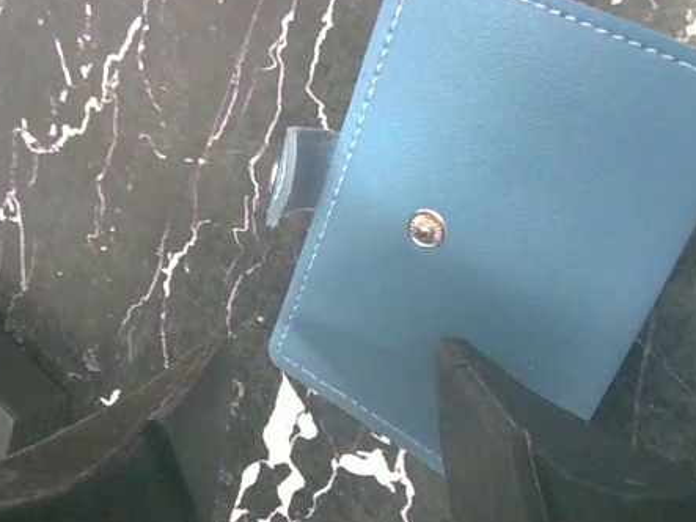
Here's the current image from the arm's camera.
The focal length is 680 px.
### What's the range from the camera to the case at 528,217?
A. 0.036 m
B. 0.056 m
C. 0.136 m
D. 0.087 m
C.

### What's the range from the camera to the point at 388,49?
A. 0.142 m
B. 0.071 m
A.

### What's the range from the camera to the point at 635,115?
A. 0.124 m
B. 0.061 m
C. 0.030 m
A.

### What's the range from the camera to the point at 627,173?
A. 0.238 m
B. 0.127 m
B.

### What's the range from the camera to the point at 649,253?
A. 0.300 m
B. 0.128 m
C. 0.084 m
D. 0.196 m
B.

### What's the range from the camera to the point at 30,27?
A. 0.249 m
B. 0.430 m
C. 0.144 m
A.

